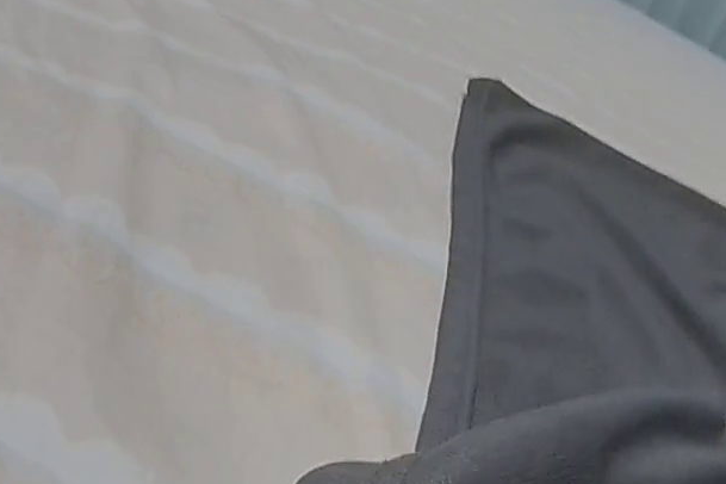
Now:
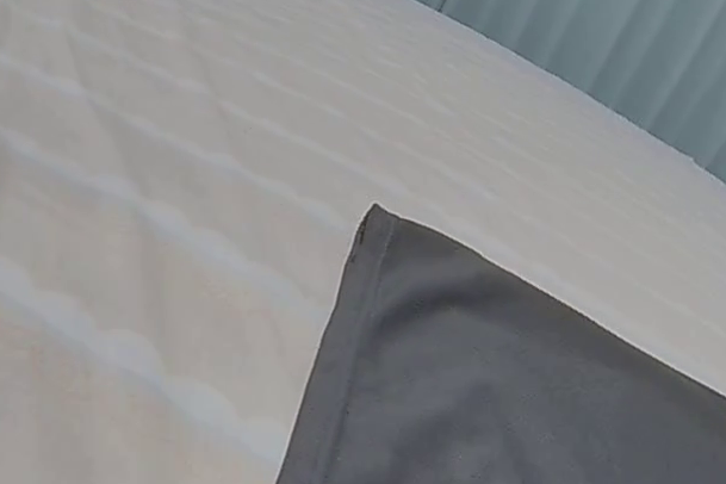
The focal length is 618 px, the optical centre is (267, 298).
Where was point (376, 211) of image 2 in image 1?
[479, 82]
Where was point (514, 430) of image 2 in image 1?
[618, 257]
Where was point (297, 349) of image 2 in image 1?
[436, 190]
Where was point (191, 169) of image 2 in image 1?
[319, 62]
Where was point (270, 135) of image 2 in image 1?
[374, 39]
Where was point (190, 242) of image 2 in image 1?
[334, 113]
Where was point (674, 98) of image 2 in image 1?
out of view
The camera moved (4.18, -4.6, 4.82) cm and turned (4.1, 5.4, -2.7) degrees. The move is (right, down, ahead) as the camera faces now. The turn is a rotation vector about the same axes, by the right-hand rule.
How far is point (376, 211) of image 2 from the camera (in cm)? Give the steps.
Same point in image 1: (479, 82)
Lens distortion: too large to triangulate
Depth ≈ 31.4 cm
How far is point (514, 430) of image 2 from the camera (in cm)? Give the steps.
Same point in image 1: (618, 257)
Lens distortion: too large to triangulate
Depth ≈ 23.8 cm
